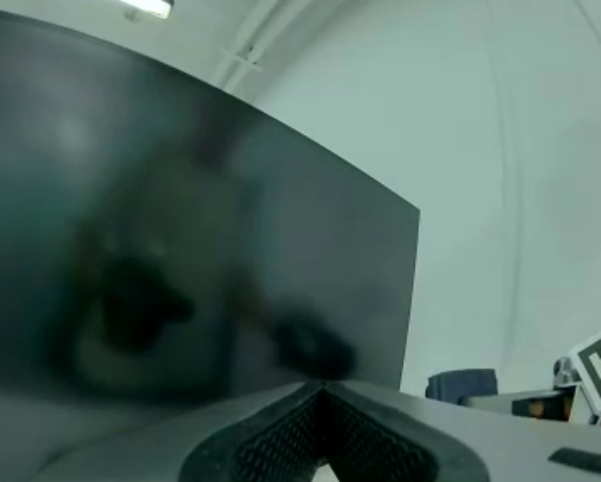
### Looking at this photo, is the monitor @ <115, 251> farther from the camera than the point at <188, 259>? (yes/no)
no

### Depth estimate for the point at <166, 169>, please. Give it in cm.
17.3 cm

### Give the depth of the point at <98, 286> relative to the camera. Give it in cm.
14.3 cm

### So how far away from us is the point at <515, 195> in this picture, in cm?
46.6 cm

